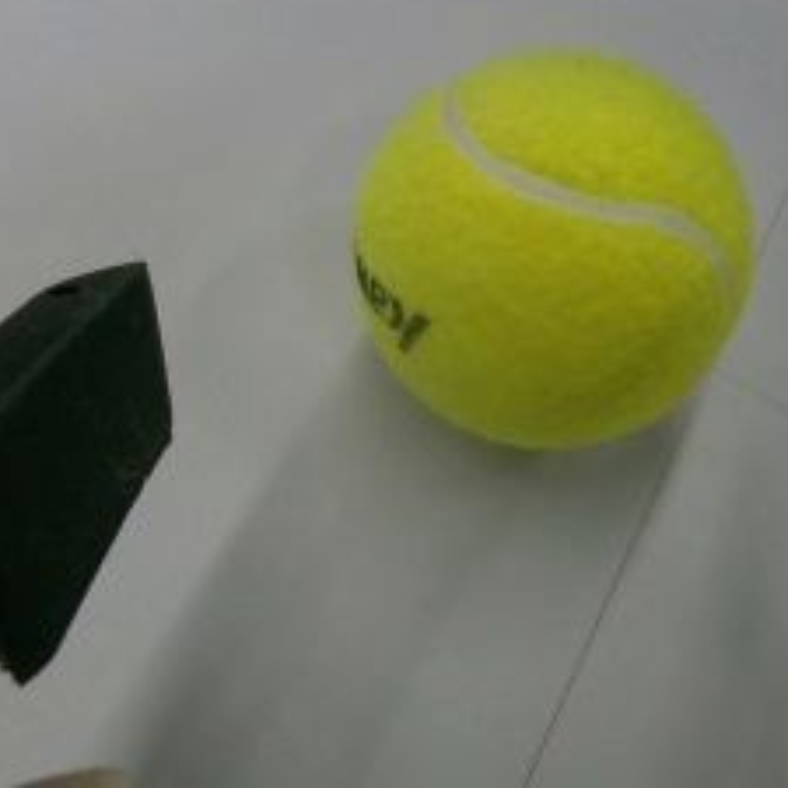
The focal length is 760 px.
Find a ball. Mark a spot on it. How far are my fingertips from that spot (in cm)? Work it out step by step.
Where the fingertips would meet: at (512, 381), depth ≈ 11.2 cm
Ball: at (551, 253), depth ≈ 10.1 cm
Ahead = object depth - fingertip depth = 10.1 - 11.2 = -1.1 cm
Right of the fingertips ≈ 0.4 cm
Down from the fingertips ≈ -1.7 cm
Distance = sqrt(ahead^2 + right^2 + down^2) = sqrt((-1.1)^2 + 0.4^2 + (-1.7)^2) = 2.1 cm
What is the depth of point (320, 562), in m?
0.135
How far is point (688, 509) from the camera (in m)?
0.150
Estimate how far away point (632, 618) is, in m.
0.139
